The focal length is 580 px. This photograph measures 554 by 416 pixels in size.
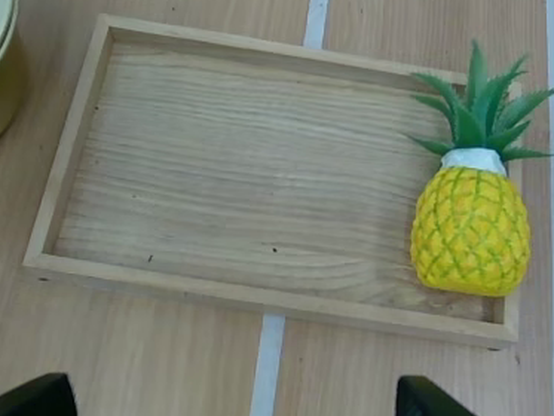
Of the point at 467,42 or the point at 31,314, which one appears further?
the point at 467,42

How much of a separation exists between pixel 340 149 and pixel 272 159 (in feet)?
0.137

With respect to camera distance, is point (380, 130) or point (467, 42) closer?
point (380, 130)

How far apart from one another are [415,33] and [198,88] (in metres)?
0.151

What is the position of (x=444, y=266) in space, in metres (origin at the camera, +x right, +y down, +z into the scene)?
(0.082, 0.029, 0.278)

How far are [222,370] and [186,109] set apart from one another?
0.156 metres

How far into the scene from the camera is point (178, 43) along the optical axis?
1.187 feet

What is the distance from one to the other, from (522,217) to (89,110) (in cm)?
24.7

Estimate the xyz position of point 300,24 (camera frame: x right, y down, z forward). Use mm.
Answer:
(16, -121, 391)

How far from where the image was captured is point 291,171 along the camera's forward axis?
0.343 m

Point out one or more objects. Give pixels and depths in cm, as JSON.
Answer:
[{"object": "pineapple", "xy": [471, 225], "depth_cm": 27.4}, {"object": "wooden tray", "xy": [67, 167], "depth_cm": 32.5}]

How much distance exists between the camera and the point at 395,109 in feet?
1.181

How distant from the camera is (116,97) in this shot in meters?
0.357

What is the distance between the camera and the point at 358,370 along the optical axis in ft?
1.018

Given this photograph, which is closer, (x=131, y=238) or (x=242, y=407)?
(x=242, y=407)

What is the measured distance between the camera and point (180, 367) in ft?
1.012

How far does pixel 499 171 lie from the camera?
0.961ft

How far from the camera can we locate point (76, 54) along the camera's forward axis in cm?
37.7
